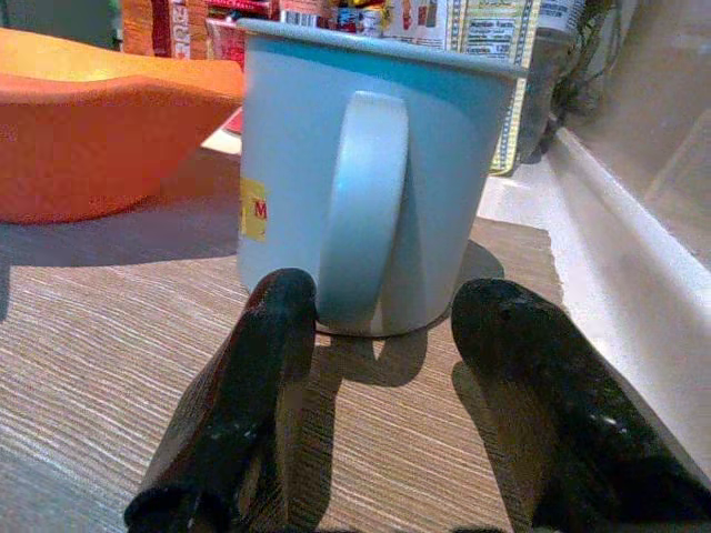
How far is the grey-blue enamel mug at pixel (371,178) to the point at (362,506)? Give it in mm.
Answer:
62 millimeters.
What depth does the camera see the point at (580,184) at? Give it in mm.
Answer:
303 millimeters.
ok so the grey-blue enamel mug at pixel (371,178) and the point at (418,426), which one is further away from the camera in this shot
Answer:
The point at (418,426).
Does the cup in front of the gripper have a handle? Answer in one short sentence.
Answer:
Yes, the cup has a handle facing the gripper.
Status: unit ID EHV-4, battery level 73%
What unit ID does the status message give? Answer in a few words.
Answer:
EHV-4
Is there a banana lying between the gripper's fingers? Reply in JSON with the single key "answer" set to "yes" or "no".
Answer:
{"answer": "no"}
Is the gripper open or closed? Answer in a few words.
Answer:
It is open.
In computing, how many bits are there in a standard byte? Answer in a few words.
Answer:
Eight bits
